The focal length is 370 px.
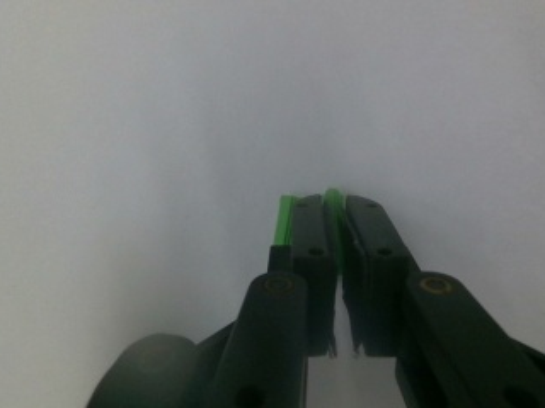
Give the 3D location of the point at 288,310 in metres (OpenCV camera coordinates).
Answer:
(0.003, 0.019, 0.065)

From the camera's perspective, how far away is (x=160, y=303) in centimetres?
10.9

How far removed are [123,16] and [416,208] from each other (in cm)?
11.2

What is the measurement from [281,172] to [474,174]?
0.058m

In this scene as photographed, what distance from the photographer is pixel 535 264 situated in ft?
0.323

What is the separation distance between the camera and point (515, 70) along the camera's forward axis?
105mm

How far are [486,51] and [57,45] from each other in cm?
14.0

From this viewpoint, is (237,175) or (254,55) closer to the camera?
(237,175)

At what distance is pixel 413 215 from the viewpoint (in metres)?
0.109

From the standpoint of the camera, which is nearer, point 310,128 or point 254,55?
point 310,128

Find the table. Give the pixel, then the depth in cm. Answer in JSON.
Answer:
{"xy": [494, 128], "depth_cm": 10.5}

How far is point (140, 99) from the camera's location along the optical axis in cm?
11.5

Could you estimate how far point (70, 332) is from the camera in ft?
0.385

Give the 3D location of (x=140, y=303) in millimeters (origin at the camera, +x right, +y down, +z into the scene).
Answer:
(-38, 29, 111)

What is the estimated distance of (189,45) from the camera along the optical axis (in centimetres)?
12.1

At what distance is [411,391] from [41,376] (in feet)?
0.371

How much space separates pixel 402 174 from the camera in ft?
0.361

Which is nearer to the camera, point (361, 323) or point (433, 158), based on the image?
point (361, 323)
